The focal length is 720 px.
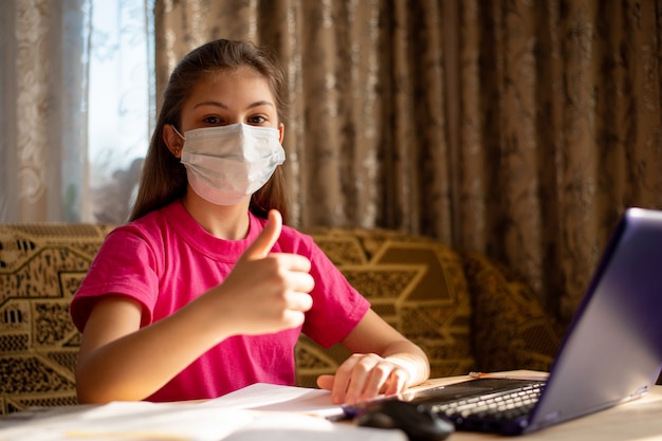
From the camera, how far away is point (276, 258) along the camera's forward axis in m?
0.78

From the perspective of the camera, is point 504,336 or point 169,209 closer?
point 169,209

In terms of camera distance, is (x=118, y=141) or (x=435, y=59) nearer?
(x=118, y=141)

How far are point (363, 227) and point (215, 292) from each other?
168cm

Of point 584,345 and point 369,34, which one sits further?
point 369,34

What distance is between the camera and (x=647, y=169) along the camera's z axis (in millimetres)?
2180

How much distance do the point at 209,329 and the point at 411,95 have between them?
6.45 feet

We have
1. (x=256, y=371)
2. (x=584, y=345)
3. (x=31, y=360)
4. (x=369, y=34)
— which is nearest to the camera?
(x=584, y=345)

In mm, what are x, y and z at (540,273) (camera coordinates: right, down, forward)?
(697, 176, 2383)

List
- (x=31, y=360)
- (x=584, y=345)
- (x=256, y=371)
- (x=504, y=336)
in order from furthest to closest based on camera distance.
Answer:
(x=504, y=336) → (x=31, y=360) → (x=256, y=371) → (x=584, y=345)

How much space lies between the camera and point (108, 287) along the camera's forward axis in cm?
105

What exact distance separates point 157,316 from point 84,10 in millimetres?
1257

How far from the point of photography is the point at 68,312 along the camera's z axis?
68.6 inches

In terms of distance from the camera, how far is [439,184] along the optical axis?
256 centimetres

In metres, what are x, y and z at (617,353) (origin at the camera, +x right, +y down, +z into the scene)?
(0.31, 0.15, 0.79)

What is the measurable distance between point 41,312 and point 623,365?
1.36 metres

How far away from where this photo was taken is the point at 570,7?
2.30 m

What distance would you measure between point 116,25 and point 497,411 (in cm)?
182

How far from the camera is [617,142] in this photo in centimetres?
224

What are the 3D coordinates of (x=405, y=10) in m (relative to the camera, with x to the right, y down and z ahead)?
(0.27, -0.76, 2.57)

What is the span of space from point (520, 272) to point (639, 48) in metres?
0.80

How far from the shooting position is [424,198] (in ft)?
8.64

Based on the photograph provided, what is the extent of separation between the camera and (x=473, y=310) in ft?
7.55
